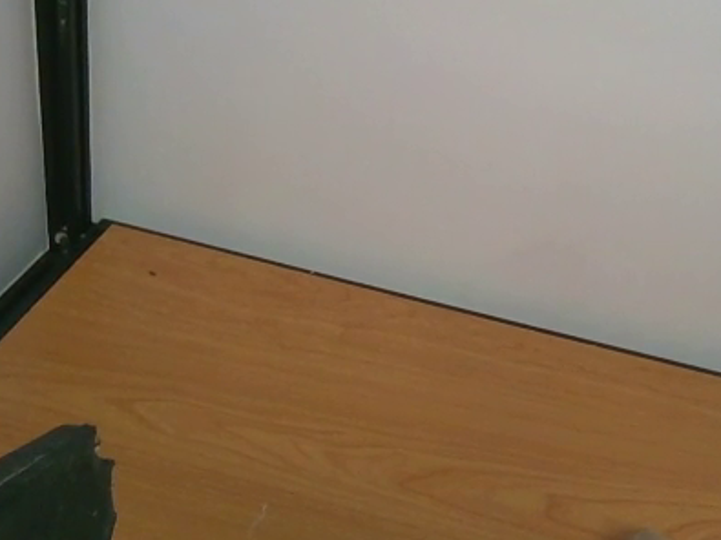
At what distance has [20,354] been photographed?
0.551m

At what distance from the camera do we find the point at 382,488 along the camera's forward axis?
506mm

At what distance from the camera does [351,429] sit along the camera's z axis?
0.544m

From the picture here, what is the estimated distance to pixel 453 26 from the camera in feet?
1.818

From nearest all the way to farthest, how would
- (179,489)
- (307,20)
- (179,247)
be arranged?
(179,489), (307,20), (179,247)

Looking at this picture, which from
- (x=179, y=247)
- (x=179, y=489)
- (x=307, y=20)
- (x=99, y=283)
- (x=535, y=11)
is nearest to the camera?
(x=179, y=489)

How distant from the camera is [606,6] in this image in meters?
0.522

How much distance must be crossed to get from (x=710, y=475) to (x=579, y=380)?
0.425ft

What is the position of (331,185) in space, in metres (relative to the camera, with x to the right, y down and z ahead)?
(-0.026, -0.078, 0.660)

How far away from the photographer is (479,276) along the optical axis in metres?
0.690

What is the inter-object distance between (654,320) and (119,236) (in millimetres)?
517

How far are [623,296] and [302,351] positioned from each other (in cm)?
31.1

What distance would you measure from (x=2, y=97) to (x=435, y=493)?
17.69 inches

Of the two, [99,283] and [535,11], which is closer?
[535,11]

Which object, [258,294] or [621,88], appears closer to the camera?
[621,88]

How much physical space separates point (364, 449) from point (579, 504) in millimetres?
162

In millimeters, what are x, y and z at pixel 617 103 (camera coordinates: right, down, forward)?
(212, -137, 564)

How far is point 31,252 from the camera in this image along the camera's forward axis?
2.284 feet

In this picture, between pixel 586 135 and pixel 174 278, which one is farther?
pixel 174 278

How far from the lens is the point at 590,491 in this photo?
0.531 meters

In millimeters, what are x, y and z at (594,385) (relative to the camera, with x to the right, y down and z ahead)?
(209, 104, 629)

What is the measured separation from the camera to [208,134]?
0.653 m

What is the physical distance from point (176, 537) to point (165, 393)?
11.8 centimetres
